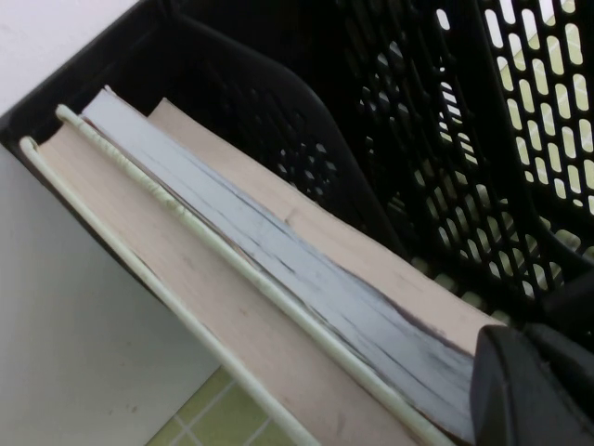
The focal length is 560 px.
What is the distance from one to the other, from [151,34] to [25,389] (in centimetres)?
22.1

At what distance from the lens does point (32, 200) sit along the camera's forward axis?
0.25m

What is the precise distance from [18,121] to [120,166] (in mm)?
47

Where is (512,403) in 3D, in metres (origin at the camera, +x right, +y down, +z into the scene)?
(0.031, 0.025, 0.082)

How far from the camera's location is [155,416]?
17.08 inches

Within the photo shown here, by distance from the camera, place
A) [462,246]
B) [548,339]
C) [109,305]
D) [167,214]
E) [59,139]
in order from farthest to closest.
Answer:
[462,246], [109,305], [59,139], [167,214], [548,339]

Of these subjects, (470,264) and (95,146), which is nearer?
(95,146)

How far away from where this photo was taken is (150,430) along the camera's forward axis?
0.43 meters

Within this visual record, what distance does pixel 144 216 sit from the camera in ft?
0.53

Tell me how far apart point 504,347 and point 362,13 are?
22.3 centimetres

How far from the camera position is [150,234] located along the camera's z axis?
15.8 centimetres

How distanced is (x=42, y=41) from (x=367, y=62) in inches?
6.94

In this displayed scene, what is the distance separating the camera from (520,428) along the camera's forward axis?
0.244ft

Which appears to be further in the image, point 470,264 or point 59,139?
point 470,264

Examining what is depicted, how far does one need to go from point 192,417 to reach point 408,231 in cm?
21.8

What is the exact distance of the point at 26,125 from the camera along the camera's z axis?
19.3cm

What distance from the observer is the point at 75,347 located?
0.33 meters

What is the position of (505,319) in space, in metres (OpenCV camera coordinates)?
(0.150, 0.065, 0.411)

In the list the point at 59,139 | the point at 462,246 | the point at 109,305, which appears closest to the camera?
the point at 59,139

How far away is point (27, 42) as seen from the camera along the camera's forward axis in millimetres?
189

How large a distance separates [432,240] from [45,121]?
0.969 ft

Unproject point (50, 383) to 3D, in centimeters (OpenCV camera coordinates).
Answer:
(-14.6, 9.1, 33.5)
